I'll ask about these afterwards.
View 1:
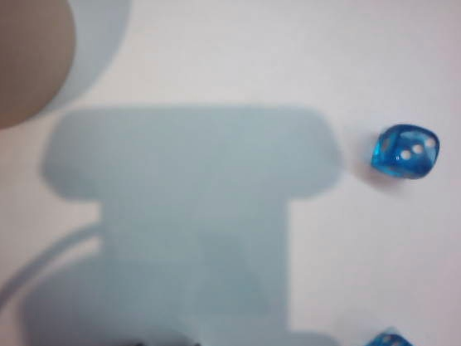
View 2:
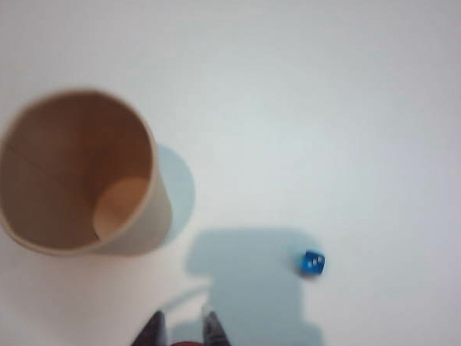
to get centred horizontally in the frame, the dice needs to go left.
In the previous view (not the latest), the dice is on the right.
